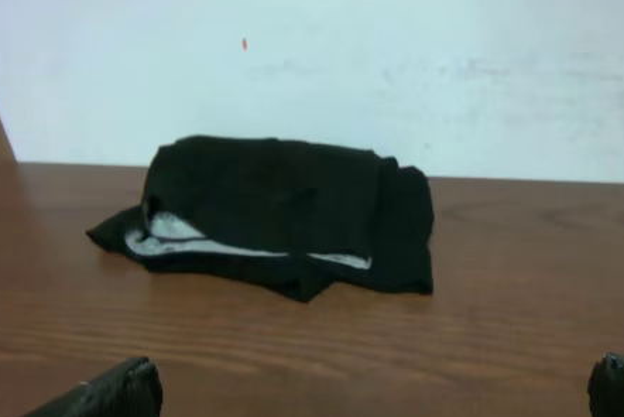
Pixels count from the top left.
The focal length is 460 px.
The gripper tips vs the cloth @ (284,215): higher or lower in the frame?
lower
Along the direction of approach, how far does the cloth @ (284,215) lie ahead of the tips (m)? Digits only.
0.337
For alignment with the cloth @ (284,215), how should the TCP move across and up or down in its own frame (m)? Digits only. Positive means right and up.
[-0.093, -0.126]
